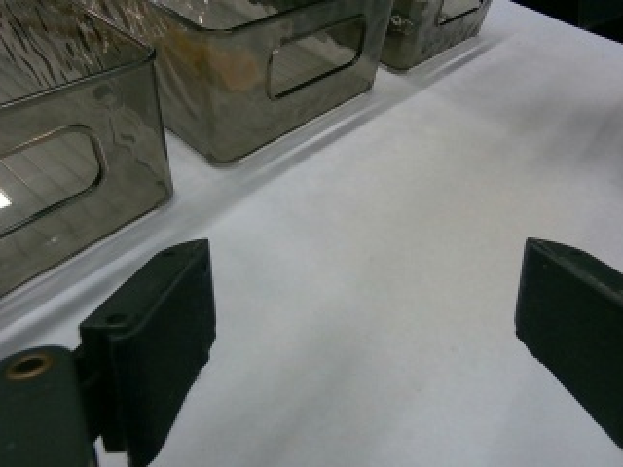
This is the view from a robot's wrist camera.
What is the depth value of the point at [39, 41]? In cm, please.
23.3
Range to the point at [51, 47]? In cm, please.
22.7
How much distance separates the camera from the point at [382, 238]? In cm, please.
21.8
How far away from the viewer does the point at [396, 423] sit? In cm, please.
15.6
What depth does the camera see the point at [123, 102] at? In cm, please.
16.4
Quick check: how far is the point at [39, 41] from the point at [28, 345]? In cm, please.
16.6
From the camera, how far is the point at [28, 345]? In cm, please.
16.3
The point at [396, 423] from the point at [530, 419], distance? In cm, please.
5.5
